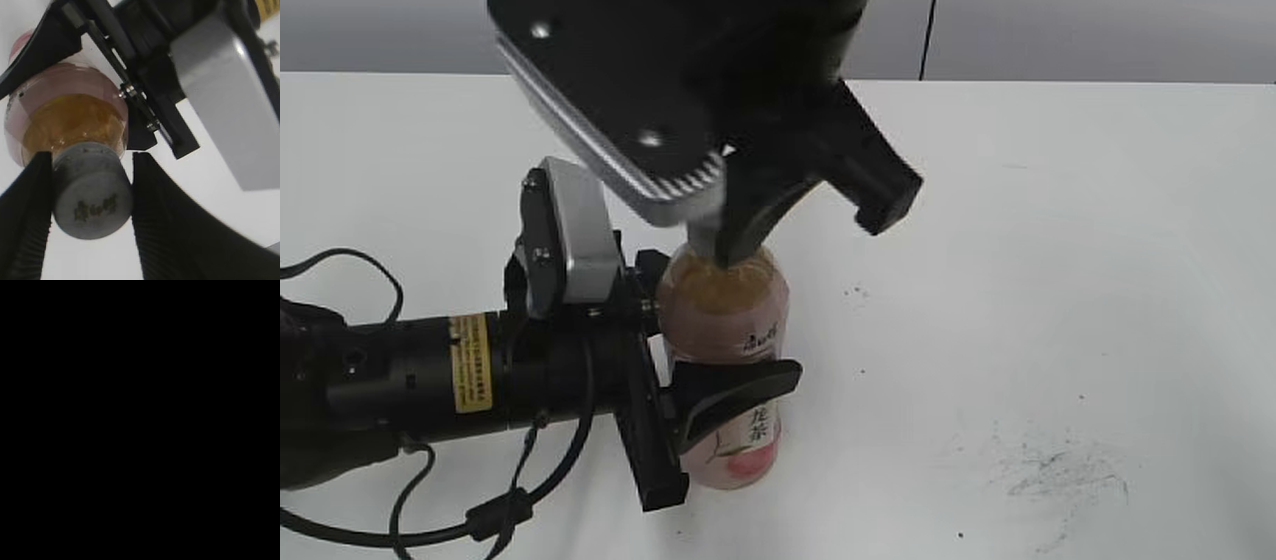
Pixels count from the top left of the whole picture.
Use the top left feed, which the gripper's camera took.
How far must the fingertips go to be at the grey cap at (92,196)? Reply in plain English.
I estimate 1.7cm.

